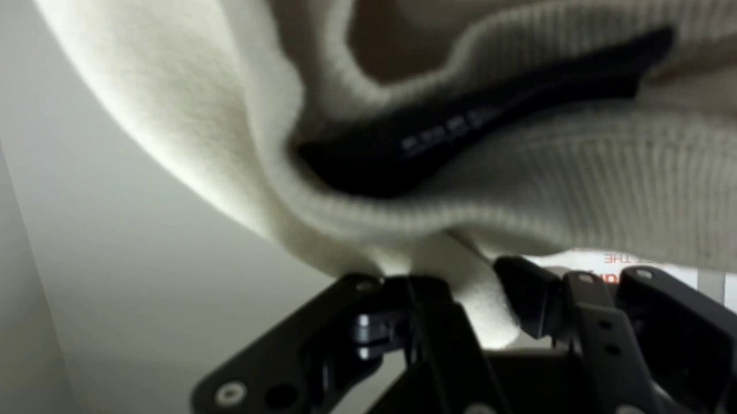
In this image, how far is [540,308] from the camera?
102mm

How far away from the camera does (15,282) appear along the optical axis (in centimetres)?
94.4

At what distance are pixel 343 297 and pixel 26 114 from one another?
3.583ft

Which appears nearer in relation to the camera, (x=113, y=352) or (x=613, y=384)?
(x=613, y=384)

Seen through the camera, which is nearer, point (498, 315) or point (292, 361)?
point (292, 361)

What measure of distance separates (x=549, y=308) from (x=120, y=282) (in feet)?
3.406

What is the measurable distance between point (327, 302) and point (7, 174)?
1165 millimetres

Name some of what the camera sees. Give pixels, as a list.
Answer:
- black strip [483, 118]

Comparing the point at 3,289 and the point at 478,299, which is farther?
the point at 3,289

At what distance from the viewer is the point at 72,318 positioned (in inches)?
39.75

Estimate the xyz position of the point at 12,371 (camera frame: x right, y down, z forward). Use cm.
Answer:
(-80.1, 36.5, 94.6)

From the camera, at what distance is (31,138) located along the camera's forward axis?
91.1 centimetres

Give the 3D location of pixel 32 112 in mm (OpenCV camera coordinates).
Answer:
(-716, -202, 893)

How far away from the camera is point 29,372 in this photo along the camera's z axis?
0.978 meters

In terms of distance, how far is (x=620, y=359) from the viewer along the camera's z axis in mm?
82

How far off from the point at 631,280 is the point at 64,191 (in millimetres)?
1093

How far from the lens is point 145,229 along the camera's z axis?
0.883 metres

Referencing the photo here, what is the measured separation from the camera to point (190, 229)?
850 mm
